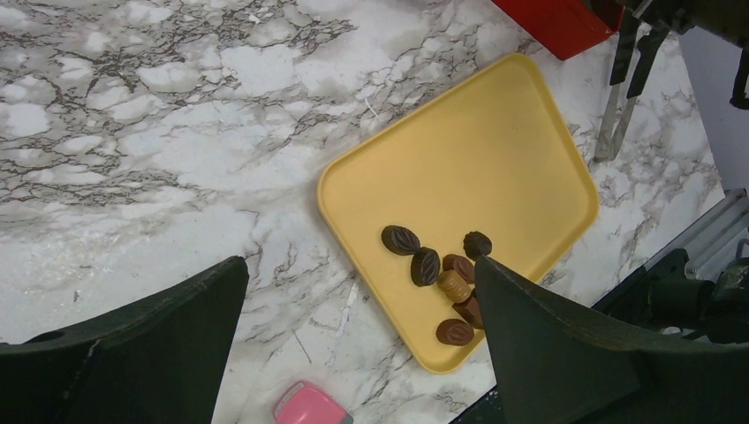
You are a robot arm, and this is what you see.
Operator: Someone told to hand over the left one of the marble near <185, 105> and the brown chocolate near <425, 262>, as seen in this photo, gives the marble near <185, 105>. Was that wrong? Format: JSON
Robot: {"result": "no"}
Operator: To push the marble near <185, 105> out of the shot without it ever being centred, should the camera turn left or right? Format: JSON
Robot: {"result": "right"}
